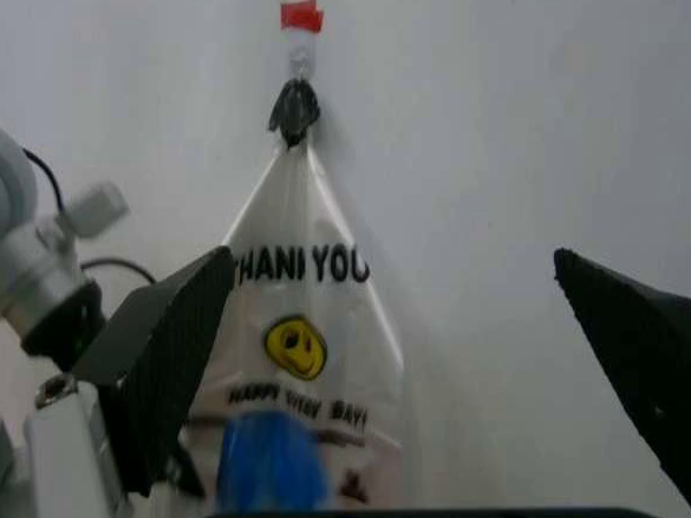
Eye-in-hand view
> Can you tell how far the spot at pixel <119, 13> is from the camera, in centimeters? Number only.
58.7
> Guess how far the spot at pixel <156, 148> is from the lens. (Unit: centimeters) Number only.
58.3
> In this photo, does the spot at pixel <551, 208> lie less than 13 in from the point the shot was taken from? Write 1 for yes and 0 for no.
0
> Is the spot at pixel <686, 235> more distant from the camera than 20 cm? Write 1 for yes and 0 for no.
1
